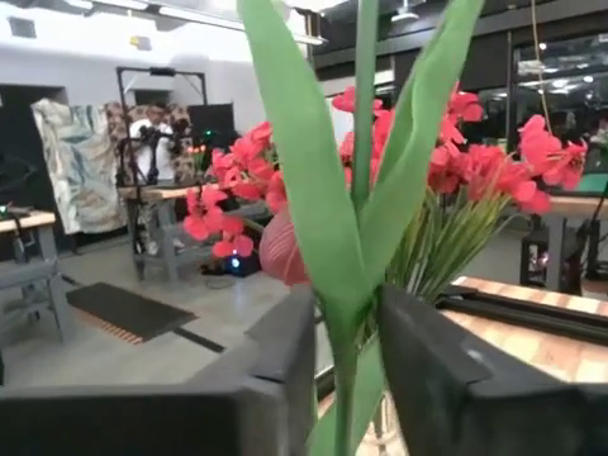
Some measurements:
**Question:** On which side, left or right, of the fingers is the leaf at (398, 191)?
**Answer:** right

